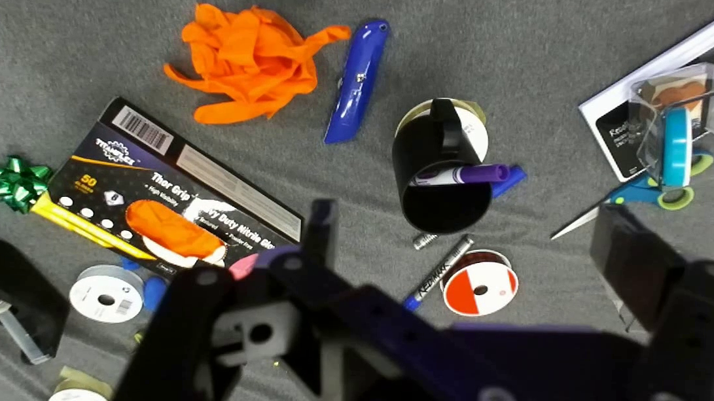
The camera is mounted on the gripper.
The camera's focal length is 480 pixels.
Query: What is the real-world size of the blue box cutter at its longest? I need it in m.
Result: 0.133m
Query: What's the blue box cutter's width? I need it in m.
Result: 0.033m
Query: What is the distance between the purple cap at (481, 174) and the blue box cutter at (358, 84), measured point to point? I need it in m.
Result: 0.167m
